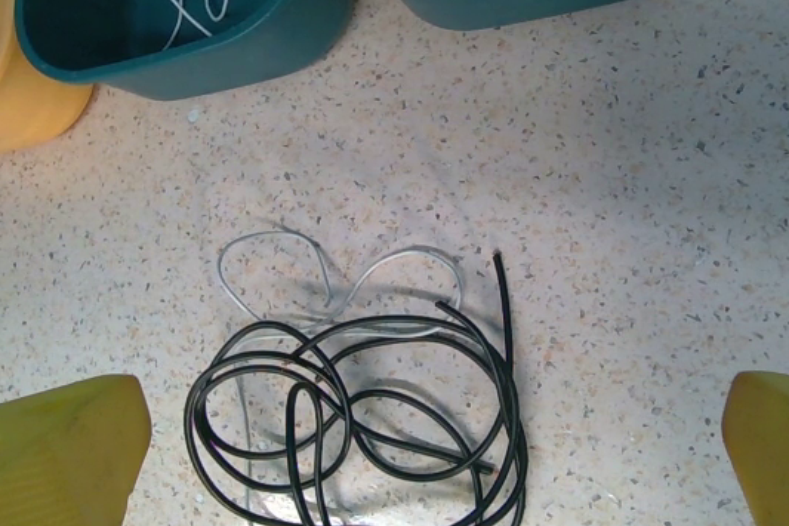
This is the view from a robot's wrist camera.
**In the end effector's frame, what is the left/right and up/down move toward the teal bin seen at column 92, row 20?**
18.4 centimeters to the left / 1.7 centimeters up

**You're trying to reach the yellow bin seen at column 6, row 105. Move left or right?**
Left

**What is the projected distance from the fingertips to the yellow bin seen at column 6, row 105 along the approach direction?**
About 21.0 centimeters

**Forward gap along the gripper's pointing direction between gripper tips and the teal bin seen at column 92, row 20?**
About 25.2 centimeters

